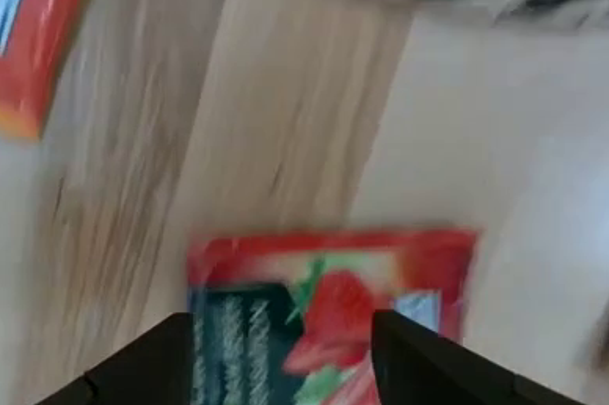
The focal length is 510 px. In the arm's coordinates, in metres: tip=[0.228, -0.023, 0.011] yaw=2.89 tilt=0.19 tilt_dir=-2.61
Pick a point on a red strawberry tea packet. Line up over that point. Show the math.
Red strawberry tea packet: at (288, 295)
Spot straight below the gripper: (272, 308)
Offset right in the image ≈ 0.004 m
Offset up in the image ≈ 0.003 m
Image right, in the arm's axes = (cos(yaw), sin(yaw)) = (cos(2.89), sin(2.89)) = (-0.969, 0.249)
Image up, in the arm's axes = (-sin(yaw), cos(yaw)) = (-0.249, -0.969)
Move = offset right * image right + offset up * image up = 0.004 * (-0.969, 0.249) + 0.003 * (-0.249, -0.969) = (-0.005, -0.002) m
Goal = tip + move = (0.228, -0.023) + (-0.005, -0.002) = (0.223, -0.025) m
Distance to move = sqrt((-0.005)^2 + (-0.002)^2) = 0.005 m
Lined up to begin with (within 0.02 m)? 0.005 < 0.02, so yes
